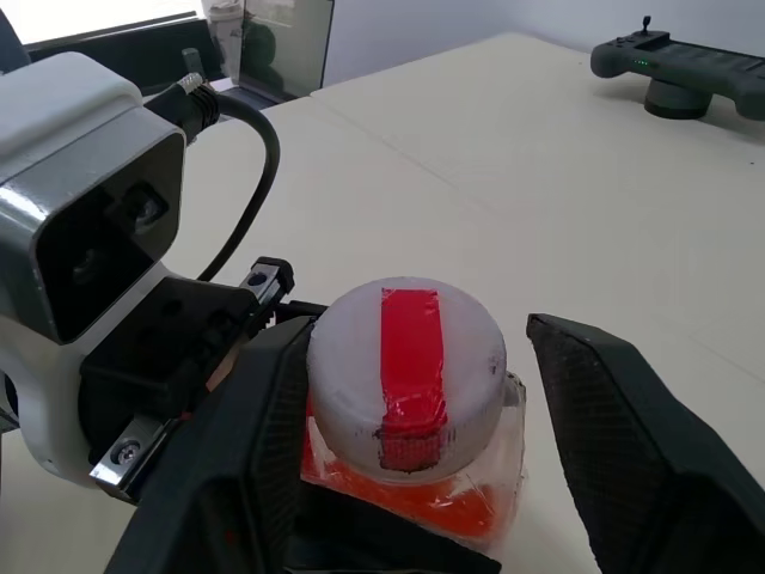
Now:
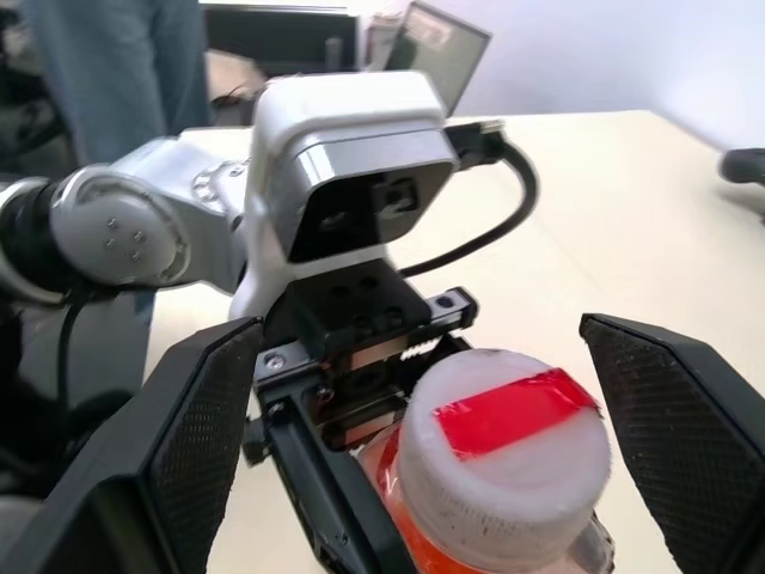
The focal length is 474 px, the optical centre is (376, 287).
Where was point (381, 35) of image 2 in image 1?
[226, 27]
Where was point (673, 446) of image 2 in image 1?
on the gripper
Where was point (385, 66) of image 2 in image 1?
[240, 59]
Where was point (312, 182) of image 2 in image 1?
moved
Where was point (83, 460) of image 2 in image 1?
on the gripper
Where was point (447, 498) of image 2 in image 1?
moved
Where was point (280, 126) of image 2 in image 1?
out of view
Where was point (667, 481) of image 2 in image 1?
on the gripper
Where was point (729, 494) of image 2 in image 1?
on the gripper
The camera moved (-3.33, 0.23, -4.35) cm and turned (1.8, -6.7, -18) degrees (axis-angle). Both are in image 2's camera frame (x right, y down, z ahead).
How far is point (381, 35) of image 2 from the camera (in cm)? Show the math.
In image 1: (226, 27)
Lens distortion: small
With the camera's turn undone = (226, 27) rotated by (-1.8, 6.7, 18) degrees = (367, 27)
Shift in x = 367 - 381 = -14 px
Pixels from centre = 367 - 376 = -9 px
Depth = (focal length * move right - pixels from centre * move ahead) / shift = (474 * (-3.33) - (-9) * (-4.35)) / (-14) = (-1578.42 - 39.15) / (-14) = -1617.57 / (-14) = 115.5 cm
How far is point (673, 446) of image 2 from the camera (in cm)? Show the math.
In image 1: it moves with the camera, so can't triangulate
Depth: about 7.3 cm
